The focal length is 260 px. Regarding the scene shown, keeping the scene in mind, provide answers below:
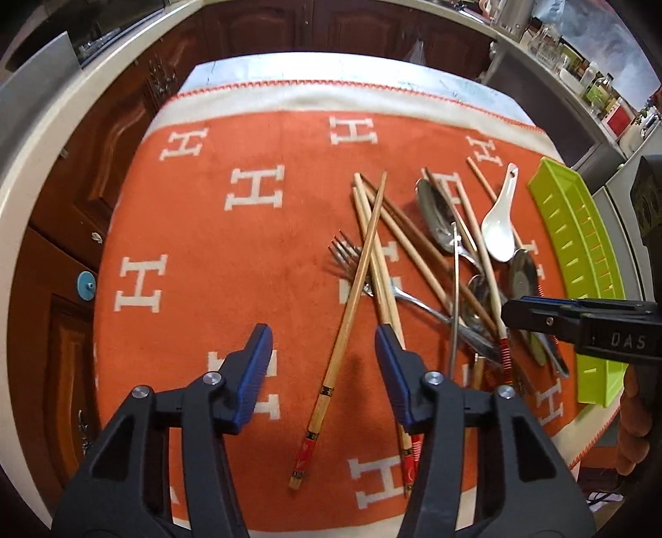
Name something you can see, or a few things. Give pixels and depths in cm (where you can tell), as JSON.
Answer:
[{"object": "pale countertop", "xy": [25, 166]}, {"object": "fork", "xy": [347, 256], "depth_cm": 17.9}, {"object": "orange cloth", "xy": [214, 256], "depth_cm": 17.1}]

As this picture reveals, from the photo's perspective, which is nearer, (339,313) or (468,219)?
(339,313)

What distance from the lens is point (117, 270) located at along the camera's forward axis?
0.158 metres

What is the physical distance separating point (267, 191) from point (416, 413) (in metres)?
0.182

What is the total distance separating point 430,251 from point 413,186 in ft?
0.222

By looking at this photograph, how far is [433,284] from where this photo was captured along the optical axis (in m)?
0.173

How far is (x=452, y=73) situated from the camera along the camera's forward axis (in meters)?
0.745

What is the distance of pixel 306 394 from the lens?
142 millimetres

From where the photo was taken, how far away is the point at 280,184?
20.0 cm

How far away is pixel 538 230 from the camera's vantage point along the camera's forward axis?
213mm

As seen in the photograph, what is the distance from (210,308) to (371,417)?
0.418ft

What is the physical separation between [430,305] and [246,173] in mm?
180

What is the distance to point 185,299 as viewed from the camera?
0.157 m

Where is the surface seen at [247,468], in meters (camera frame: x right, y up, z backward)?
(-0.049, -0.133, -0.117)

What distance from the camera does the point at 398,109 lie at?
0.260 m

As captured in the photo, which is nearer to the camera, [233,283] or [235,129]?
[233,283]

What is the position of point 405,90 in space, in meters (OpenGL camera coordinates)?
(0.112, 0.234, -0.283)
